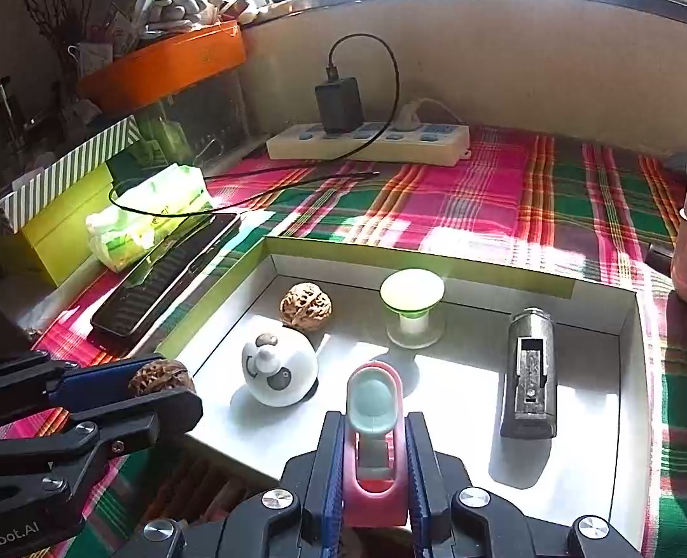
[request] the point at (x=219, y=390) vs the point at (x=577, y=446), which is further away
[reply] the point at (x=219, y=390)
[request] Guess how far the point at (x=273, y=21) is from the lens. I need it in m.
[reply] 0.52 m
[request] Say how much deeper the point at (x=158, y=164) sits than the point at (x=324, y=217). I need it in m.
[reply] 0.19 m
